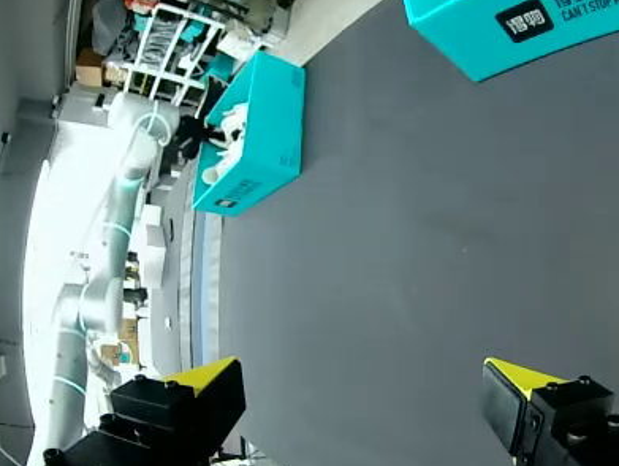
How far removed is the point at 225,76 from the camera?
148.48 inches

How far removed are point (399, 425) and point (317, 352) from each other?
21.3cm

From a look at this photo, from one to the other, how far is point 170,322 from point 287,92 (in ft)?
4.92

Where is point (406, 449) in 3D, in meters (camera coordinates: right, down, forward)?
(0.124, 0.305, 0.381)

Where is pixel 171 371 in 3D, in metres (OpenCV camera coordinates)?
(-0.822, 0.777, 1.688)

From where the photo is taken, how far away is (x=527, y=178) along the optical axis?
303 mm

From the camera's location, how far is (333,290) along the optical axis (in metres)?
0.56

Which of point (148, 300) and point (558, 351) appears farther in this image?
point (148, 300)

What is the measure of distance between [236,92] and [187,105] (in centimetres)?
466.5

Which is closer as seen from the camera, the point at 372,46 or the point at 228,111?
the point at 372,46

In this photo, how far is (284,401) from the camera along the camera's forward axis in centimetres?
65.6

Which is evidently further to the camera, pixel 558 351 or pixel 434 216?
pixel 434 216

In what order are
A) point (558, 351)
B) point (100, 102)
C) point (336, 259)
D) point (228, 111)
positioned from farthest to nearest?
point (100, 102)
point (228, 111)
point (336, 259)
point (558, 351)

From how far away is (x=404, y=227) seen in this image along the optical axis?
1.464ft

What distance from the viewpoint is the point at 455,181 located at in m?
0.39

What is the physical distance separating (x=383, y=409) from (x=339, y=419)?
0.11m

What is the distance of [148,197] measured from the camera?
14.281ft

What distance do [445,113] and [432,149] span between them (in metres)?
0.06

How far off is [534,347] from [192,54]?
419.4cm

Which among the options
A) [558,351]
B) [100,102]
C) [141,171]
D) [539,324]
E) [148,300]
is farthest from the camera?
[100,102]

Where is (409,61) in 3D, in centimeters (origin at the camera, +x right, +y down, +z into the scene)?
(15.4, -28.7, 47.9)

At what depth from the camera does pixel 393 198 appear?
1.546 ft

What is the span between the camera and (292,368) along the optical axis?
638mm
